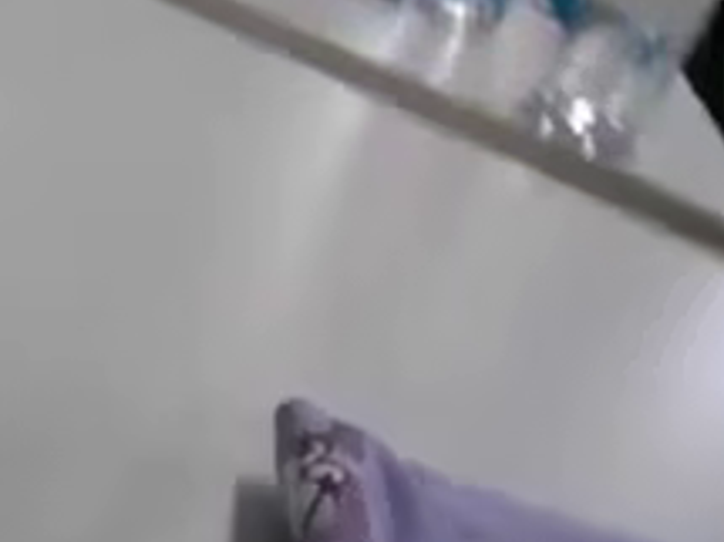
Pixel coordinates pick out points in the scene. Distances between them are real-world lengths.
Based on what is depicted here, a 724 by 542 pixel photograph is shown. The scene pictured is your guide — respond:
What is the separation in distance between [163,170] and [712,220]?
357 millimetres

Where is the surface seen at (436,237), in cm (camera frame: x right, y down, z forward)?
(2.9, -1.3, 45.3)

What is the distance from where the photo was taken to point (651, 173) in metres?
0.655

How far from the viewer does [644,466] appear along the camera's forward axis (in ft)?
1.208

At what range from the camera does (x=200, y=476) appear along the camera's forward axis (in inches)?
10.78

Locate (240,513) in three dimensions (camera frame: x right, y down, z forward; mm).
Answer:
(-30, 60, 268)

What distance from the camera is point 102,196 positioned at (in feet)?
1.220

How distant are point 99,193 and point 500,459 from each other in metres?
0.158

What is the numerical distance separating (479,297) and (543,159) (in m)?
0.225

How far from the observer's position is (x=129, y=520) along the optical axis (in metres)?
0.250

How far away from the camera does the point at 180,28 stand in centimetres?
53.5

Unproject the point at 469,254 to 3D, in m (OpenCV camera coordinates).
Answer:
(0.043, -0.006, 0.455)

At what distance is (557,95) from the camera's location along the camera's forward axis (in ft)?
2.201

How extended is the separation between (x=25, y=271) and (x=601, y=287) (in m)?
0.257

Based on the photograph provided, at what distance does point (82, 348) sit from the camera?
0.978 ft

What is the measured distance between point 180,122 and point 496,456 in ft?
0.640

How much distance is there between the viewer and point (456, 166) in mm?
528

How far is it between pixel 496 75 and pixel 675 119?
0.167 m
